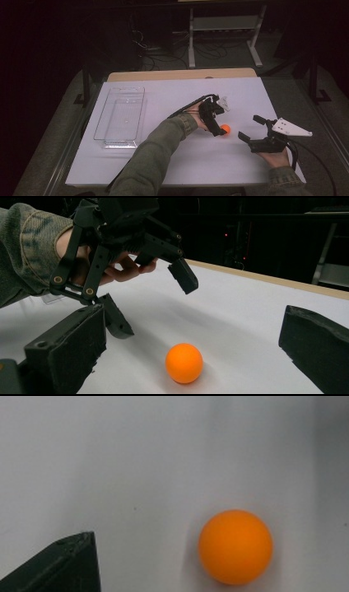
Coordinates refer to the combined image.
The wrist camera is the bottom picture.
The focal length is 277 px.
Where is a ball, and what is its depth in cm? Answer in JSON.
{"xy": [234, 546], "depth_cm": 13.1}
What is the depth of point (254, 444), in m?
0.195
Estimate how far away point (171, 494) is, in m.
0.185
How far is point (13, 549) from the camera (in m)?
0.178
